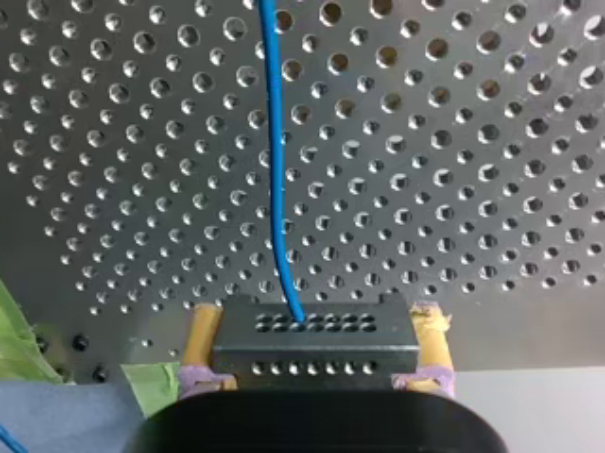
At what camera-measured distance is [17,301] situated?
1.147ft

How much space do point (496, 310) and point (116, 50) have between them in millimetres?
231

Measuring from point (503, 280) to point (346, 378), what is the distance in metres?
0.210

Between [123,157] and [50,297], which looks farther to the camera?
[50,297]

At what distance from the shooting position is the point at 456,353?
333mm

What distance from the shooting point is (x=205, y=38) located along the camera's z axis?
241 mm

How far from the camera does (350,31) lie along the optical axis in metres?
0.233

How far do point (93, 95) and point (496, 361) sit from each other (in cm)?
26.0

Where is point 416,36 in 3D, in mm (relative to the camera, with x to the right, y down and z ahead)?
(46, -76, 232)

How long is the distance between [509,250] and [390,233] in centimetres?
6.0

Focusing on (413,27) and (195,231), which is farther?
(195,231)

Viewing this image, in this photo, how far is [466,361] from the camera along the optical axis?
0.335m

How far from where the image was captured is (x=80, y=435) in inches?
16.88

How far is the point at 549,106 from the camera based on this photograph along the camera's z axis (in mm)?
242

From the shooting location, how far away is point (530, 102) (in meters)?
0.242

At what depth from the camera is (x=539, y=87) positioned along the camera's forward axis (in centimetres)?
24.0

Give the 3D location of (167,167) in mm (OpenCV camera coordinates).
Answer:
(-66, -29, 281)

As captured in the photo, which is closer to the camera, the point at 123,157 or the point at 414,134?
the point at 414,134

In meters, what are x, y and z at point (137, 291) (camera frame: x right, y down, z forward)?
(-0.098, 0.039, 0.337)

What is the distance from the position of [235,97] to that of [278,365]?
0.555 ft

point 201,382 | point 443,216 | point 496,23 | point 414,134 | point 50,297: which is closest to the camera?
point 201,382

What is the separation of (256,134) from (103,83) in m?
0.071

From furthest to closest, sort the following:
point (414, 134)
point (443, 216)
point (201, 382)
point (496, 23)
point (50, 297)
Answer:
point (50, 297) > point (443, 216) > point (414, 134) > point (496, 23) > point (201, 382)
